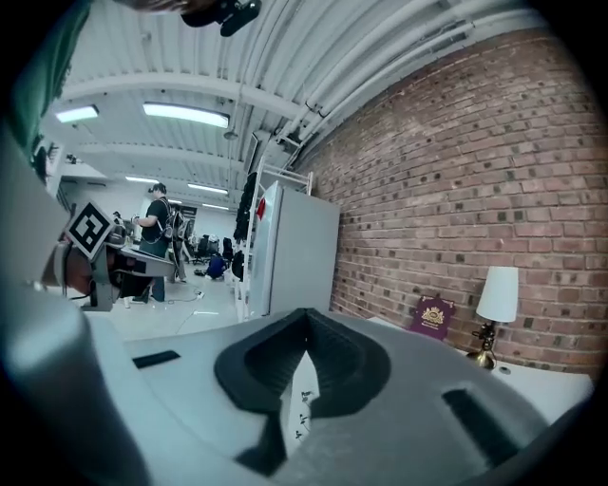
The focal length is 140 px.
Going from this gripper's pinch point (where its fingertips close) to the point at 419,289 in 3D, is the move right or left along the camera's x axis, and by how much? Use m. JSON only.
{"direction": "right", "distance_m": 0.574}

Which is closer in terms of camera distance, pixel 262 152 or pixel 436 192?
pixel 436 192

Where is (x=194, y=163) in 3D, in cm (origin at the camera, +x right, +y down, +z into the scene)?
(-280.9, -188.0, 277.3)

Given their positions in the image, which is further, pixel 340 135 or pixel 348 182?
pixel 340 135

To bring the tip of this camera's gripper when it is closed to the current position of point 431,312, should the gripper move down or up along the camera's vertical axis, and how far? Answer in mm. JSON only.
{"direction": "down", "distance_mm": 270}

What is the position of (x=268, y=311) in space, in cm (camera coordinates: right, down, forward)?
(-24.2, 45.4, 82.1)

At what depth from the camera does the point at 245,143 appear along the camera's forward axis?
222.6cm

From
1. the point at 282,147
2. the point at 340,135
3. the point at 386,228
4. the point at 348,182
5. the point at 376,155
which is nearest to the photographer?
the point at 386,228

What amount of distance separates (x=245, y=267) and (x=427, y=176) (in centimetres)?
147.8

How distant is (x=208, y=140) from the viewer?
2046 mm

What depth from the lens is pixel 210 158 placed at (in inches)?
98.03

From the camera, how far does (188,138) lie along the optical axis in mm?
1905

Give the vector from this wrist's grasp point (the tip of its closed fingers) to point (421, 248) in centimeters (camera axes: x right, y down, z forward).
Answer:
(59.0, -0.7, 51.2)

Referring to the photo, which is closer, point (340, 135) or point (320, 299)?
point (320, 299)

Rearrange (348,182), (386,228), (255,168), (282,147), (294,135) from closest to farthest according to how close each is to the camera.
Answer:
(386,228) < (348,182) < (294,135) < (282,147) < (255,168)

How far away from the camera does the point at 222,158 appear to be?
2.60 m

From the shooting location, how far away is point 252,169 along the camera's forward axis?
8.566 ft

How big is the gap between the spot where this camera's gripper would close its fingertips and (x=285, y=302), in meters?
0.86

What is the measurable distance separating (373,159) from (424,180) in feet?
1.44

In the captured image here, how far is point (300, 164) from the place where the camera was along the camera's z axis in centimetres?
212.6

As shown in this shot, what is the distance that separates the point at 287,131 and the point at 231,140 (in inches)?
52.99

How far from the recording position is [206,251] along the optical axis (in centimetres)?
427.9

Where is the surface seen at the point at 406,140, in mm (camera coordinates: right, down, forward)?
(631, -629, 700)

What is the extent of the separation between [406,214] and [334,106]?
1.22m

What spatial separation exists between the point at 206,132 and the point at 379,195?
2.91 metres

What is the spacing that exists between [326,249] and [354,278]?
0.30 metres

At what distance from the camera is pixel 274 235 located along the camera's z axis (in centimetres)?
84.5
